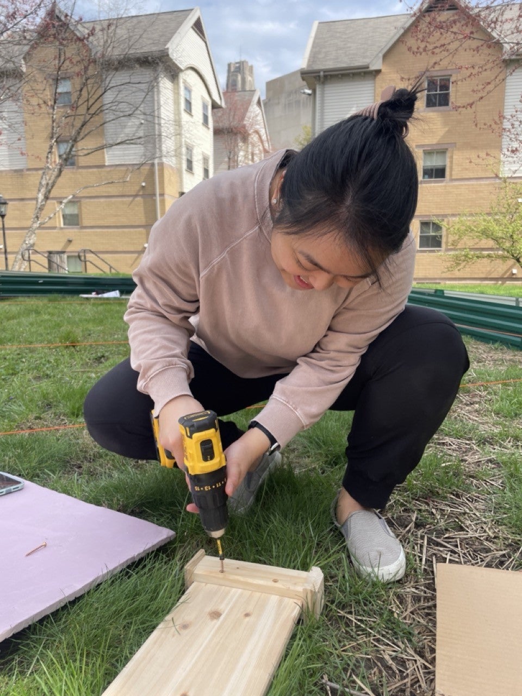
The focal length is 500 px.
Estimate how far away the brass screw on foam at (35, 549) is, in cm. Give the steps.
Edge pixels: (25, 556), (46, 543)
True span ≈ 7.7 cm
Span in the image = √((46 - 25)² + (556 - 543)²) = 25 px
Distance = focal length · true span / span in the image = 500 · 7.7 / 25 = 154.0 cm
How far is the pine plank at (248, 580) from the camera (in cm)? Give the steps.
Edge pixels: (184, 566), (323, 599)
True span ≈ 38.9 cm
Span in the image = √((323 - 184)² + (599 - 566)²) = 143 px
Distance = focal length · true span / span in the image = 500 · 38.9 / 143 = 136.0 cm
